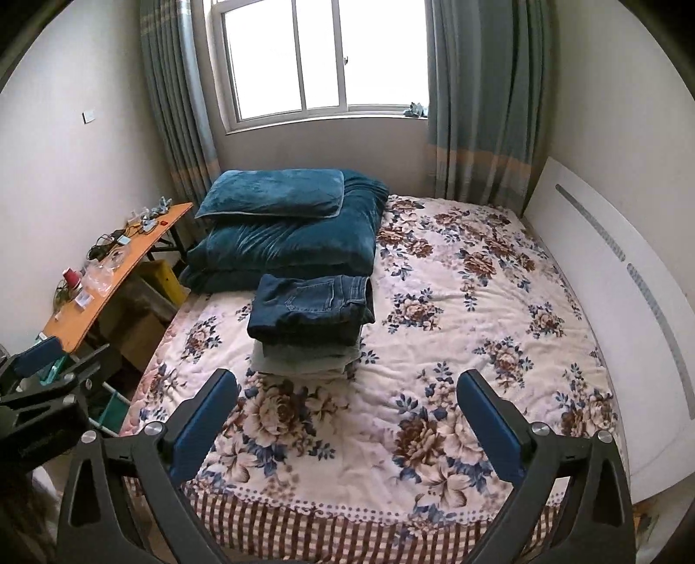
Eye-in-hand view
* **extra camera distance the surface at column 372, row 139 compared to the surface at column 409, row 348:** 2.2 ft
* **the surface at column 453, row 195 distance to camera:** 5.2 ft
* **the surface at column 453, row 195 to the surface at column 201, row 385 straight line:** 5.6 ft
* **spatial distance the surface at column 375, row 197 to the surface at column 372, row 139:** 1.8 ft
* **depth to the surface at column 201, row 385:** 2.4 ft
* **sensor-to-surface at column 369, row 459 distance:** 1.8 ft
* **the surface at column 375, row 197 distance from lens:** 4.1 ft
